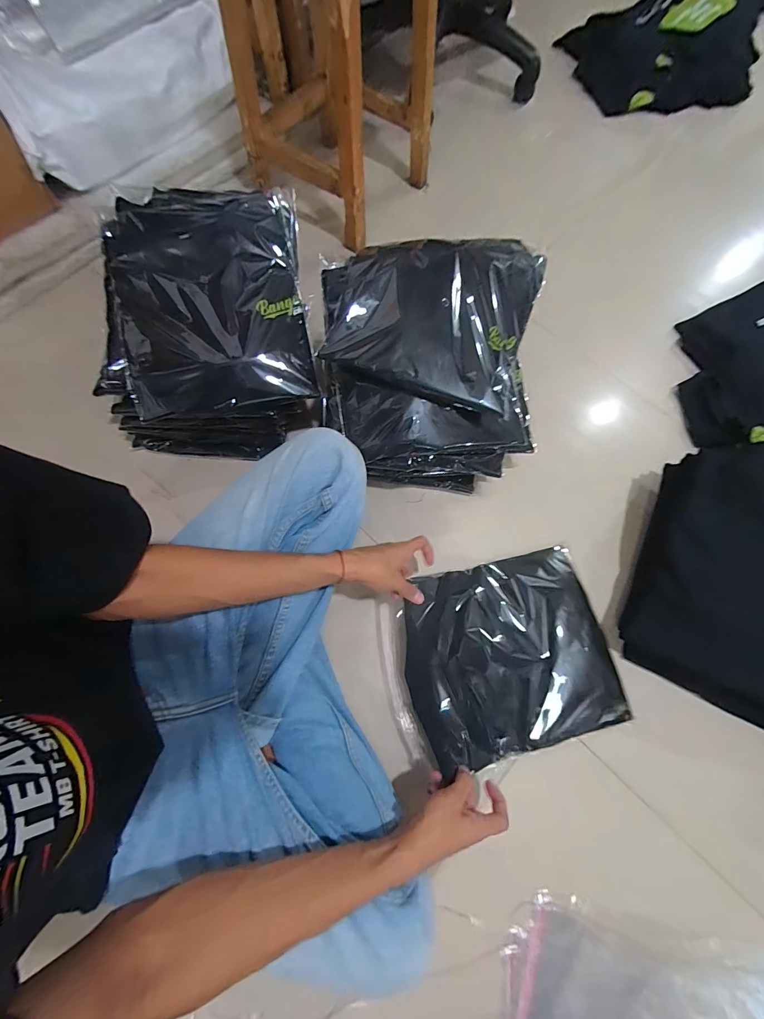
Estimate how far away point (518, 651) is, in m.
0.541
